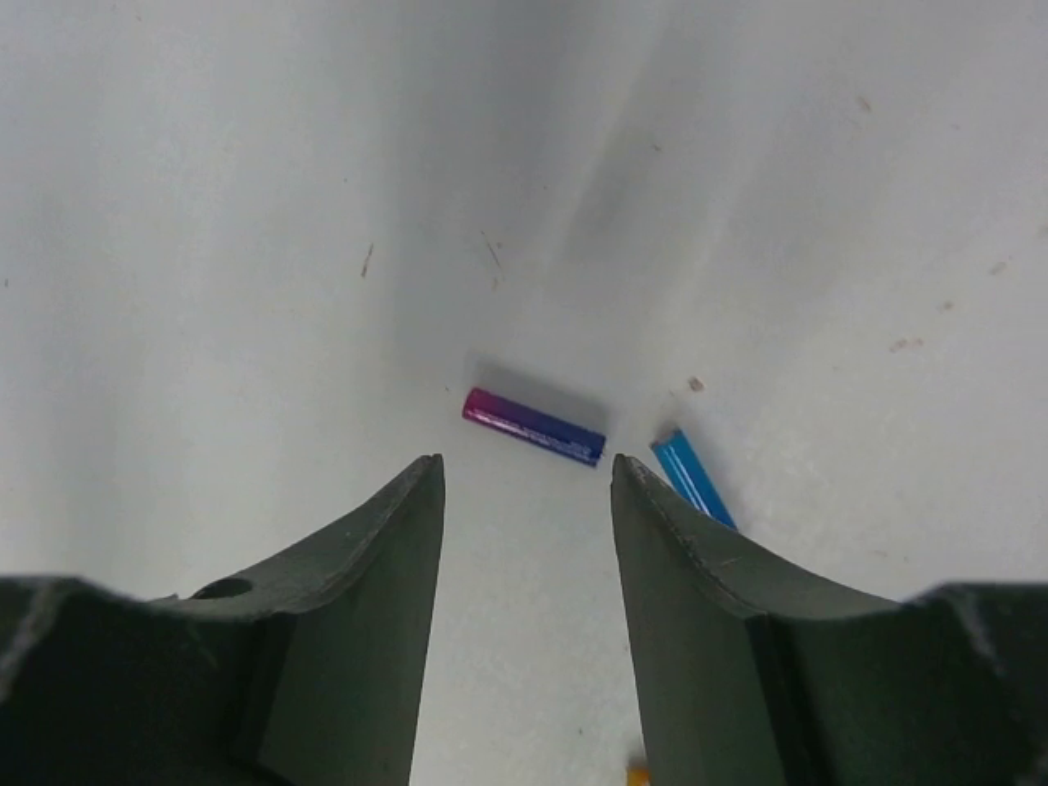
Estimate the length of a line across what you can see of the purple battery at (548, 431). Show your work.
Real span ≈ 4.3 cm
Endpoints: (465, 400), (601, 452)
Span in the image = √((601 - 465)² + (452 - 400)²) = 146 px
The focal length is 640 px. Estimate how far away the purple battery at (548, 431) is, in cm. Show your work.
Distance from the camera = focal length × real span / span in the image = 640 × 4.3 / 146 = 18.8 cm
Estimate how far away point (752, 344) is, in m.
0.183
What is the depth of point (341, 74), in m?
0.186
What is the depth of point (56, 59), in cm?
19.7
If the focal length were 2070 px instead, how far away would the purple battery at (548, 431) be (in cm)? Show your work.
Distance from the camera = focal length × real span / span in the image = 2070 × 4.3 / 146 = 61.0 cm
